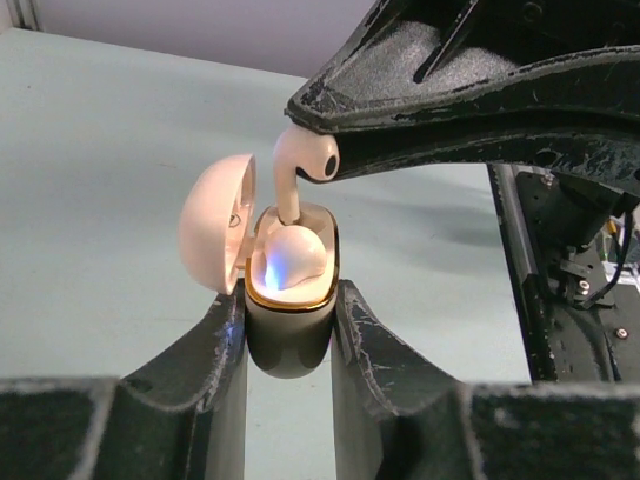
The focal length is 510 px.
<question>Could you estimate how far point (406, 322) is from the camera (mm)? Digits only.</question>
<answer>482</answer>
<question>What's farther from the viewpoint: point (260, 340) or point (15, 41)?</question>
<answer>point (15, 41)</answer>
<question>Which one is deeper in the image, point (40, 238) or point (445, 198)?</question>
<answer>point (445, 198)</answer>
<question>Estimate the distance from the camera to point (246, 217). [mm] Digits only.</question>
<answer>128</answer>
<question>distance from camera to point (508, 19) (mm)? Digits only.</question>
<answer>157</answer>
<question>how far point (508, 19) from point (260, 340)
[mm] Digits only.</question>
<answer>123</answer>
